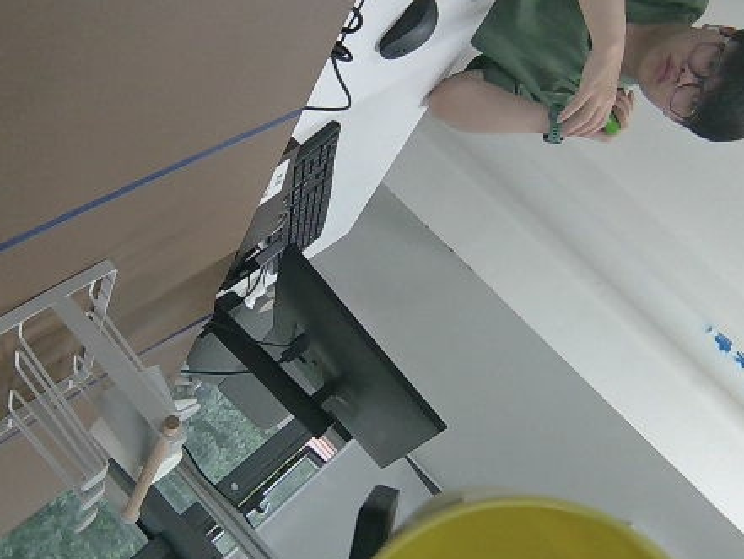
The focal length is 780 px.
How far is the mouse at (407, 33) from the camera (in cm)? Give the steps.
True size ≈ 10.2 cm
Edges: (386, 58), (435, 2)
Apparent size = √((435 - 386)² + (58 - 2)²) = 74 px
Distance from the camera = focal length × true size / apparent size = 780 × 10.2 / 74 = 107.5 cm
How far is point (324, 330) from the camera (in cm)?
111.9
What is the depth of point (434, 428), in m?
1.002
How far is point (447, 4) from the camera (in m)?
1.213
